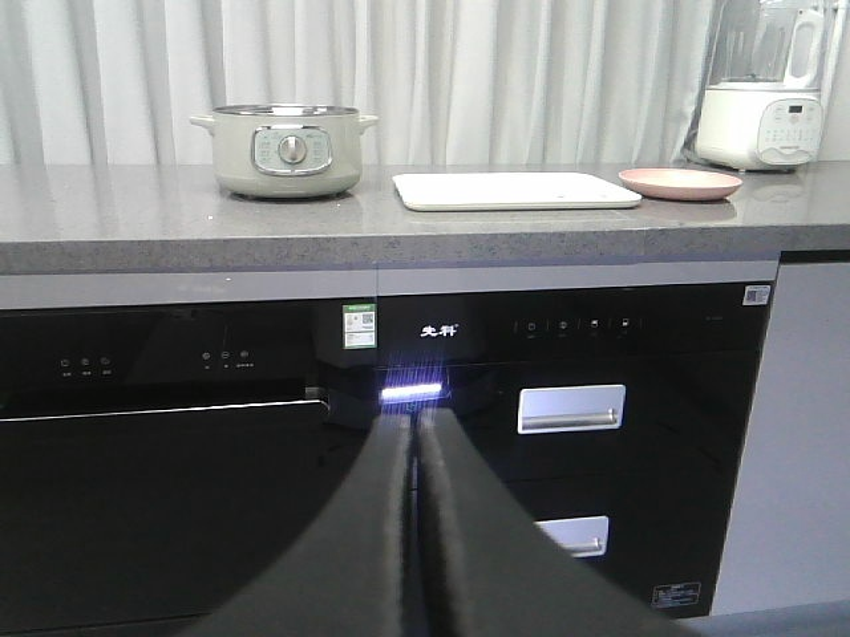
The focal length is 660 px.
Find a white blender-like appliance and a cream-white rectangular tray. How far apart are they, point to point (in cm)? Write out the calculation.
White blender-like appliance: pixel (763, 112), depth ~ 131.4 cm
Cream-white rectangular tray: pixel (423, 191), depth ~ 110.0 cm
Offset across the image ~ 70.4 cm
Depth offset = 131.4 - 110.0 = 21.4 cm
Straight-line distance = sqrt(offset across the image**2 + depth offset**2) = sqrt(70.4**2 + 21.4**2) = 73.6 cm
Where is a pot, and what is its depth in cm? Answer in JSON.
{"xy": [272, 149], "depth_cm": 98.1}
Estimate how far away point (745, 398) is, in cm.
103.2
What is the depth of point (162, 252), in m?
0.823
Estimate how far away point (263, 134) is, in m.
0.977
